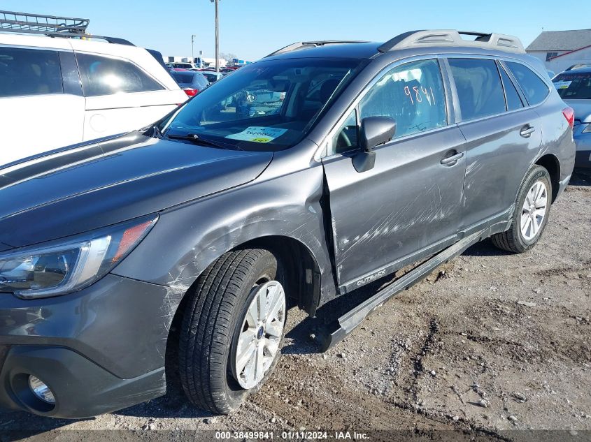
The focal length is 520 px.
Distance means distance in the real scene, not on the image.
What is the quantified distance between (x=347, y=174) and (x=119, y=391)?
61.5 inches

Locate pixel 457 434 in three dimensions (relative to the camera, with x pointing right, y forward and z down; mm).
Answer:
(771, 2488, 1021)

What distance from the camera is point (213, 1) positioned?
107 feet

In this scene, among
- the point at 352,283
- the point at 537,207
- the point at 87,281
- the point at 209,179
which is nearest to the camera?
the point at 87,281

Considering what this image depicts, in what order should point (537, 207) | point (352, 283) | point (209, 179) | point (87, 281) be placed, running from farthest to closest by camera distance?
point (537, 207), point (352, 283), point (209, 179), point (87, 281)

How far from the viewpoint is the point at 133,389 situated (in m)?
2.18

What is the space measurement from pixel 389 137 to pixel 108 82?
12.8ft

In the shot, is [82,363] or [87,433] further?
[87,433]

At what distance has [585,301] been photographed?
12.9 ft

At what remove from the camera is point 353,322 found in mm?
2990

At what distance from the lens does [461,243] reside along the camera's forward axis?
3967 mm

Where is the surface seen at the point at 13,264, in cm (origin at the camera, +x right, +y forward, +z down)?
(-109, 202, 17)

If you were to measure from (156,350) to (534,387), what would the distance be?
2.05m

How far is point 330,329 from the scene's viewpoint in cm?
293

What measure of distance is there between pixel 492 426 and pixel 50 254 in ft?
7.11

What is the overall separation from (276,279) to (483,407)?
1256 millimetres

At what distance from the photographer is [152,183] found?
240 cm

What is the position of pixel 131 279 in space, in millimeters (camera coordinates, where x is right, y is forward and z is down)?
(-653, 2070, 233)

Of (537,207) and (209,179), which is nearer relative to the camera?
(209,179)

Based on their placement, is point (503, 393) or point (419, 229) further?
point (419, 229)

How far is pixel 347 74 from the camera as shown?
3.20m

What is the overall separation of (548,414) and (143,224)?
7.21 ft

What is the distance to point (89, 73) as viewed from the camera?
5562mm
